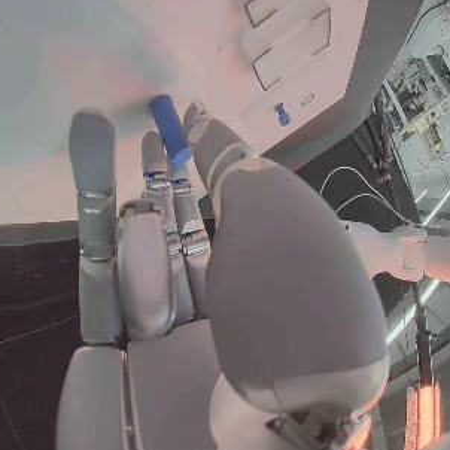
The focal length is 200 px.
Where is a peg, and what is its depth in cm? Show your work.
Location: (170, 131)
Opposite edges: (158, 97), (184, 162)
Size in pixels = √((184 - 158)² + (162 - 97)²) = 70 px
Physical size ≈ 4.3 cm
Distance = focal length · physical size / size in pixels = 200 · 4.3 / 70 = 12.3 cm
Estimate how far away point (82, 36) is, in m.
0.07
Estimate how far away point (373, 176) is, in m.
0.66
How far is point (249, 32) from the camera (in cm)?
11.2
